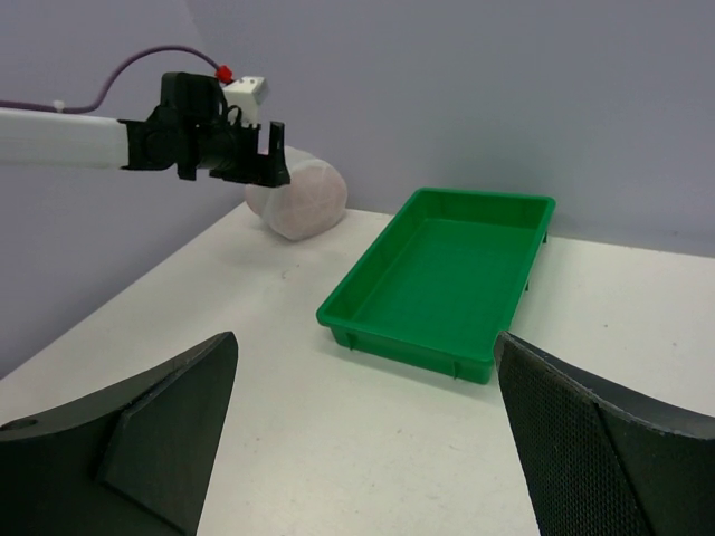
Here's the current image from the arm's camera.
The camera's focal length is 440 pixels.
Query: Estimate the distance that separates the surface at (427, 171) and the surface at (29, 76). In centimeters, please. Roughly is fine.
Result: My estimate is 68 centimeters.
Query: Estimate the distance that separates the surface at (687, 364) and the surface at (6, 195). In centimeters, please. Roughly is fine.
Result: My estimate is 100 centimeters.
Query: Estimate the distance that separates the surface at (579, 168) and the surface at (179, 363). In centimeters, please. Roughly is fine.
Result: My estimate is 71 centimeters.
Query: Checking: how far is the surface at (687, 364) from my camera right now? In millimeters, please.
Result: 498 millimeters, roughly.
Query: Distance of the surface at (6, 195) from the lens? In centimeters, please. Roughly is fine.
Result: 70 centimeters or so.
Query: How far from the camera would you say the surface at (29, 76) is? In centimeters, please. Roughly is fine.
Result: The camera is 70 centimeters from the surface at (29, 76).
